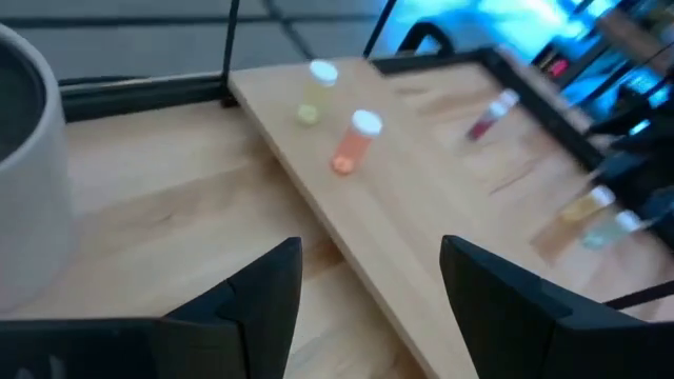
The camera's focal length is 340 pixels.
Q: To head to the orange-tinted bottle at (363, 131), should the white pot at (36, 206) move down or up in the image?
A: up
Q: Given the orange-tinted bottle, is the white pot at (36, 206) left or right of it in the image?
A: left
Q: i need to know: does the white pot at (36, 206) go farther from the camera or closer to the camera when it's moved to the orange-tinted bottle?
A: farther
